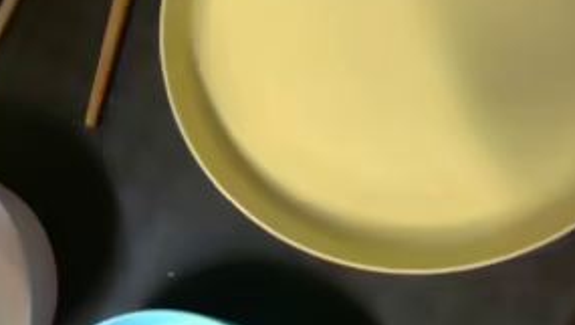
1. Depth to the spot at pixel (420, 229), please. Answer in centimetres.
26.0 cm
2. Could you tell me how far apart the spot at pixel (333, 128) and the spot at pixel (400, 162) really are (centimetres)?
2.9 cm
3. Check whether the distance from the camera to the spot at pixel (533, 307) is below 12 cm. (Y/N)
N
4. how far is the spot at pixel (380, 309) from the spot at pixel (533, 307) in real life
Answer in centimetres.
5.4 cm
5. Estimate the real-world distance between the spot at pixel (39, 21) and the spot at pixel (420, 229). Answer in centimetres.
19.0 cm
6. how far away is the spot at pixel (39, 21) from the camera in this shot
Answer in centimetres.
29.1 cm
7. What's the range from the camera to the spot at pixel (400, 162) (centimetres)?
26.5 cm
